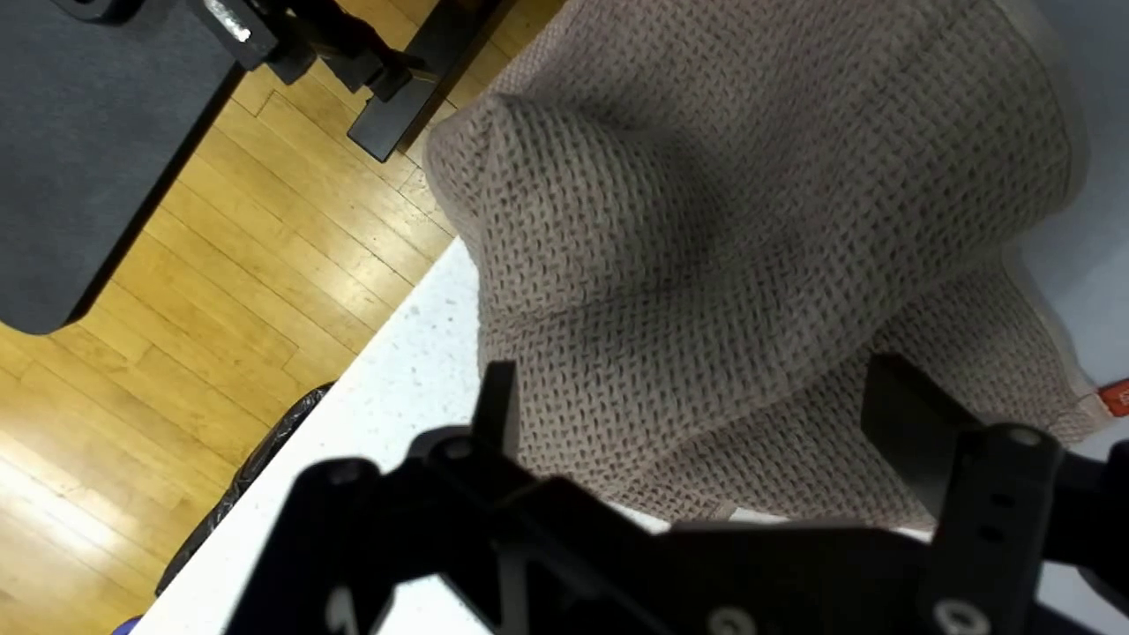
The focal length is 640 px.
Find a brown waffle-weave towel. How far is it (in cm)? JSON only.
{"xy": [635, 228], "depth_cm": 19.9}
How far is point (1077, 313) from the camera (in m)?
0.249
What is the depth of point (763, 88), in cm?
21.7
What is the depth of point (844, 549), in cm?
8.8
